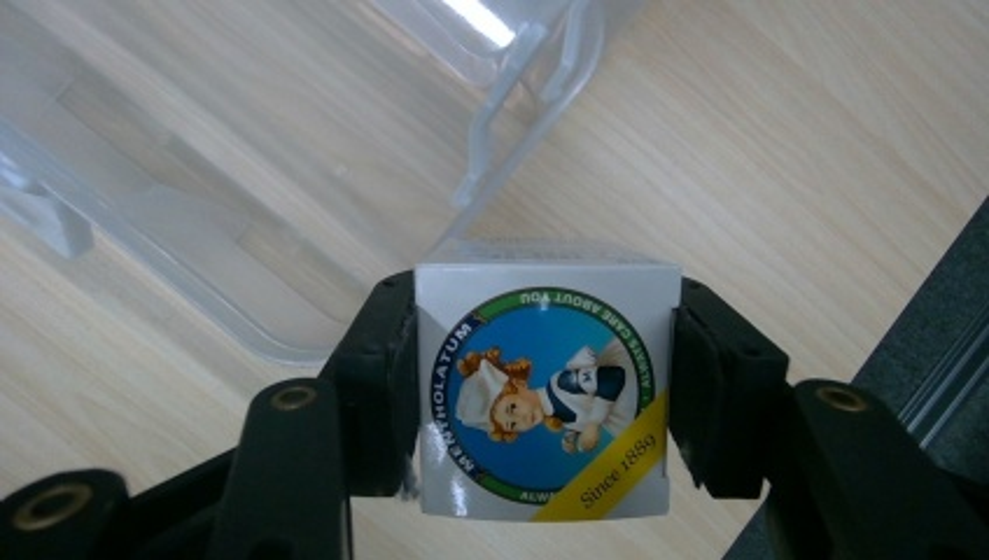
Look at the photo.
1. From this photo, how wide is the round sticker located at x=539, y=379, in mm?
36
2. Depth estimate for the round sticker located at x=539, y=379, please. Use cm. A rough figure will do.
8
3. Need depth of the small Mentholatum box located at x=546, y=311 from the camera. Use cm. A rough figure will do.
8
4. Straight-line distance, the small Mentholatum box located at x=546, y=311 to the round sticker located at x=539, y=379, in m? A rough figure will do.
0.01
